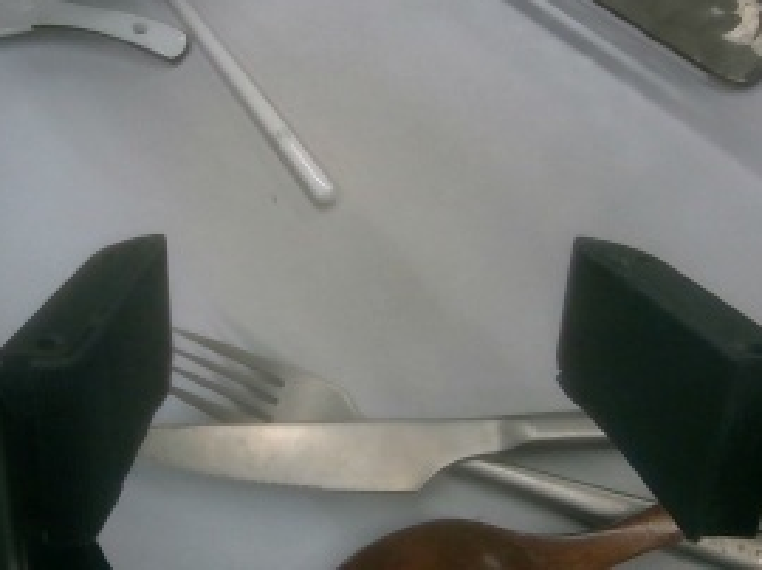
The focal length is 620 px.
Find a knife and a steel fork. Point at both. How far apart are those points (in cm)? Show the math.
Knife: at (334, 455), depth ≈ 17.6 cm
Steel fork: at (266, 390), depth ≈ 19.1 cm
Difference in the image plane ≈ 2.5 cm
Depth difference = 19.1 - 17.6 = 1.5 cm
Total distance = √(difference in the image plane² + depth difference²) = √(2.5² + 1.5²) = 2.9 cm
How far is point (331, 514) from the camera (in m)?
0.178
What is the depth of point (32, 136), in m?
0.253
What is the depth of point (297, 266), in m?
0.214
